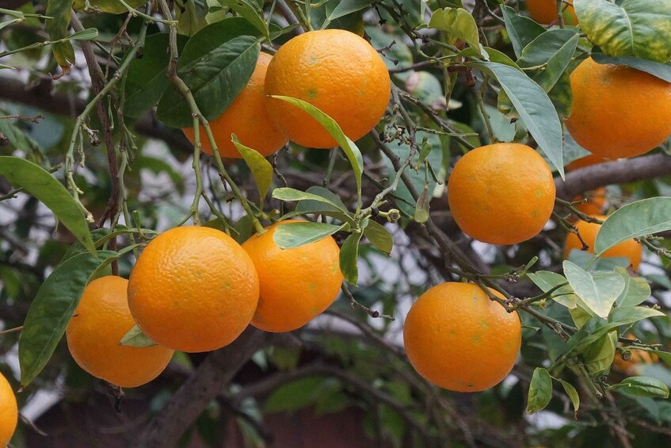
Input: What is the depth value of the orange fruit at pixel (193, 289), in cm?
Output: 66.5 cm
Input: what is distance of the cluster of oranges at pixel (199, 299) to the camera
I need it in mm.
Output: 665 mm
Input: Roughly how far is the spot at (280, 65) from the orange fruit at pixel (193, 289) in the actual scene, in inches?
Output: 6.1 in
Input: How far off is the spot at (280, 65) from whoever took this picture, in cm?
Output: 73.3 cm
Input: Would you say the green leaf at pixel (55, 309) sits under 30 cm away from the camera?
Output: No
